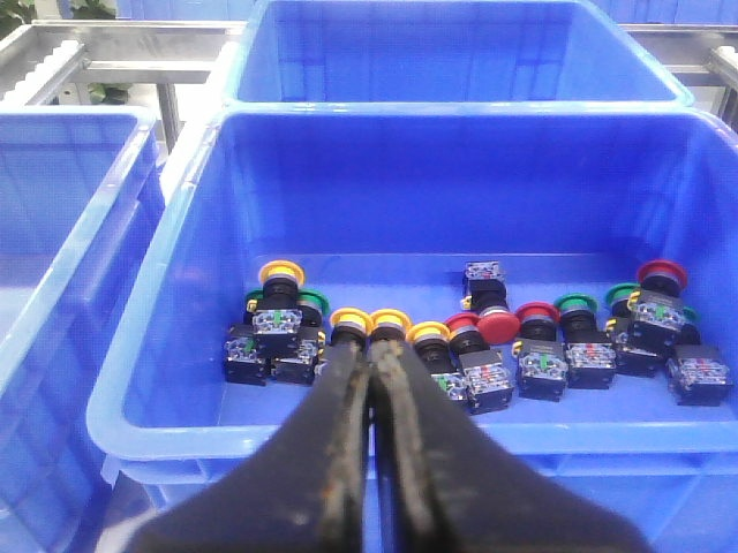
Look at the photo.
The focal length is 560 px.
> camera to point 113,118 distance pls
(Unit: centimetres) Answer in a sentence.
Along the camera's viewing axis, point 113,118 is 47.6 centimetres out.
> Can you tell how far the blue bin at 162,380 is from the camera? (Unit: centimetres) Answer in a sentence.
From the viewpoint of this photo, the blue bin at 162,380 is 31.5 centimetres away.
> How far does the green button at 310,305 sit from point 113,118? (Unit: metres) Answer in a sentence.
The actual distance between point 113,118 and the green button at 310,305 is close to 0.228 metres.
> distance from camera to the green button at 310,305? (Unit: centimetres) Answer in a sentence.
Looking through the camera, the green button at 310,305 is about 48.2 centimetres away.
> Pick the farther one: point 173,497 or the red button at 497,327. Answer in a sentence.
Between point 173,497 and the red button at 497,327, the one lying at greater depth is the red button at 497,327.
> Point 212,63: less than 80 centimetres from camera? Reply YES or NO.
NO
